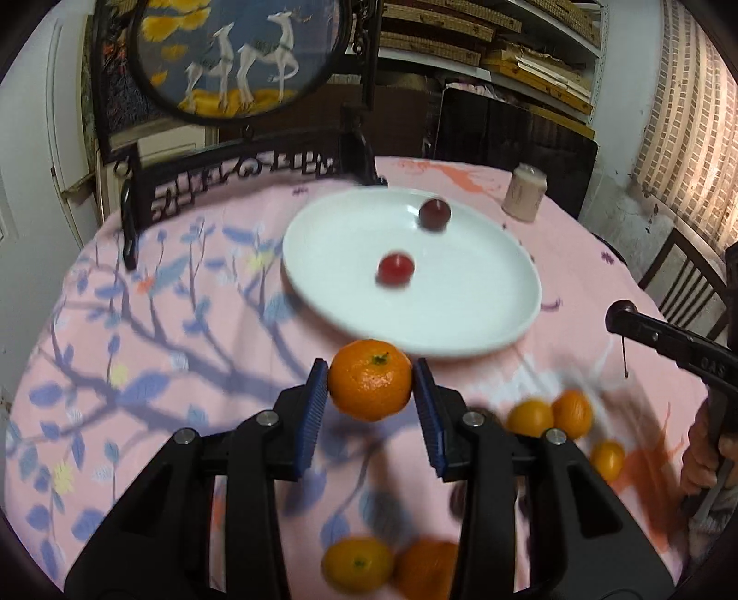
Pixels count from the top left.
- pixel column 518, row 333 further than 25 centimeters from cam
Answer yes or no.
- No.
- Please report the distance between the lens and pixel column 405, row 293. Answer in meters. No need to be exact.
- I'd estimate 0.26 meters.
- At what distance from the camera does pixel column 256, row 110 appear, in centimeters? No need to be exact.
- Around 30 centimeters.
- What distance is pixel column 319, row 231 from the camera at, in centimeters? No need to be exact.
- It's roughly 30 centimeters from the lens.
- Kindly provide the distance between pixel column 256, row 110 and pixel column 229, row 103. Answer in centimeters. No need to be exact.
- Close to 4 centimeters.
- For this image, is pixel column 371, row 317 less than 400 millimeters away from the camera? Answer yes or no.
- Yes.
